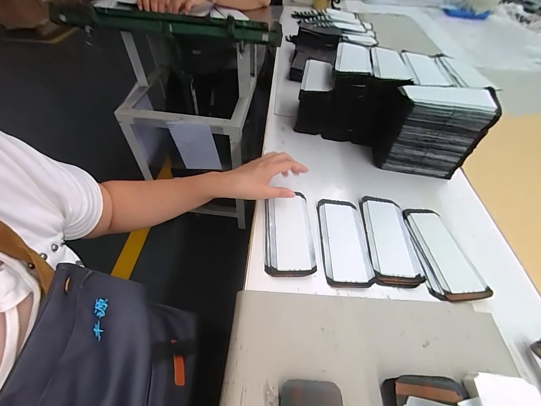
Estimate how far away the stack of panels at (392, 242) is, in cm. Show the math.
Edge pixels: (377, 198), (403, 287)
Actual span ≈ 16.3 cm
Span in the image = √((403 - 377)² + (287 - 198)²) = 93 px
Focal length ≈ 250 px
Depth = focal length × actual span / span in the image = 250 × 16.3 / 93 = 43.8 cm
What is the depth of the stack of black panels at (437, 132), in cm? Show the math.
Edge pixels: (381, 120), (497, 120)
Actual span ≈ 23.9 cm
Span in the image = 497 - 381 = 116 px
Depth = focal length × actual span / span in the image = 250 × 23.9 / 116 = 51.5 cm
